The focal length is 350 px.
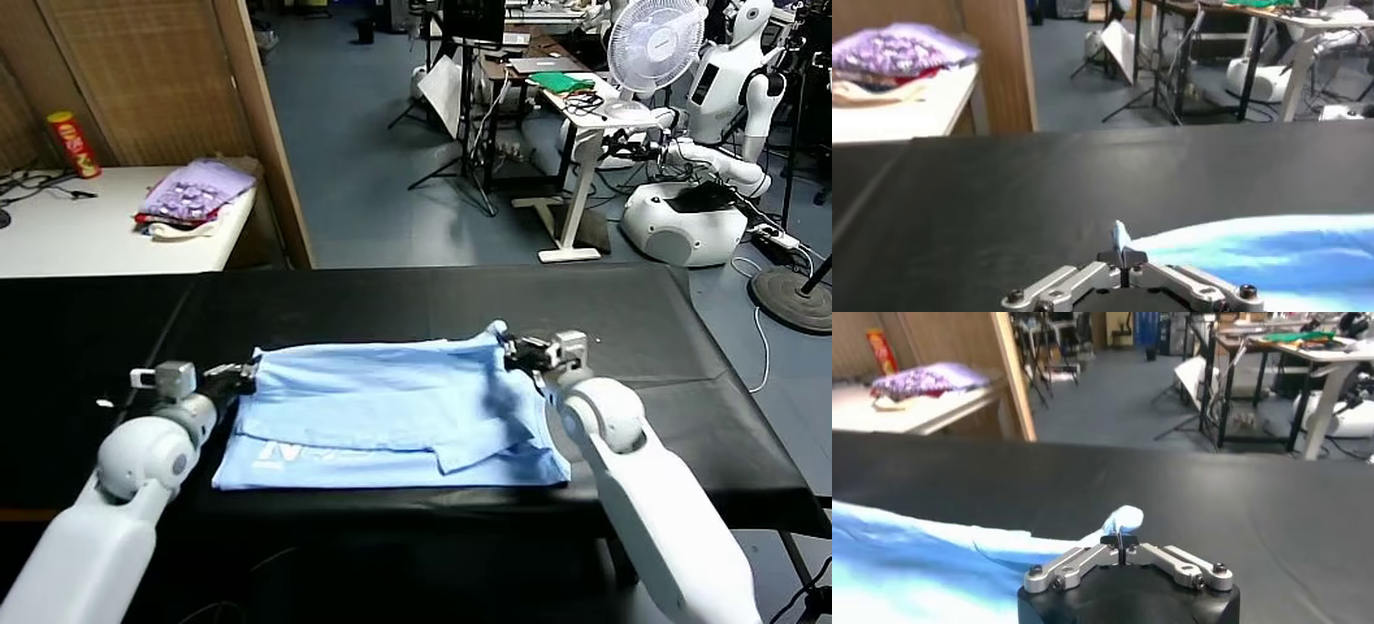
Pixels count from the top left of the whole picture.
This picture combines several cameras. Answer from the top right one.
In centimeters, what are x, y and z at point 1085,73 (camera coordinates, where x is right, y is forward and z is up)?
(-16.4, 344.4, 80.1)

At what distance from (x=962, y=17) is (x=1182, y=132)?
944 millimetres

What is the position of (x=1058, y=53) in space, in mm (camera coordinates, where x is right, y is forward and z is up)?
(-507, 4045, 1156)

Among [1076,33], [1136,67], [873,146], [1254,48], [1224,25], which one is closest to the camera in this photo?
[873,146]

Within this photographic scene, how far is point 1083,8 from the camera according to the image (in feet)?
18.583

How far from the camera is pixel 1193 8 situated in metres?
2.025

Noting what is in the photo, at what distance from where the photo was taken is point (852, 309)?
266 millimetres

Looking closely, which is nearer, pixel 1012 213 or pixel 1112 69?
pixel 1012 213

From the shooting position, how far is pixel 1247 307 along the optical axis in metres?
0.148

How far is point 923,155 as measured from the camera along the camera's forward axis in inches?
18.54

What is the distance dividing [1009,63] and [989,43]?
124 millimetres

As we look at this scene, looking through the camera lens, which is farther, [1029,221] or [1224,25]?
[1224,25]

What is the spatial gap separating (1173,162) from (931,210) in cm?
29.5

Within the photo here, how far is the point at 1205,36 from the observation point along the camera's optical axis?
12.329 ft

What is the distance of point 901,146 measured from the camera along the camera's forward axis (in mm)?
491

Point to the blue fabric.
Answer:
[1120, 234]

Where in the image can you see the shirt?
(1320, 258)

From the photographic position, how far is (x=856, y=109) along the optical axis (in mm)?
611

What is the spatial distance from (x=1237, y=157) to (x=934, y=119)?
1.587 feet
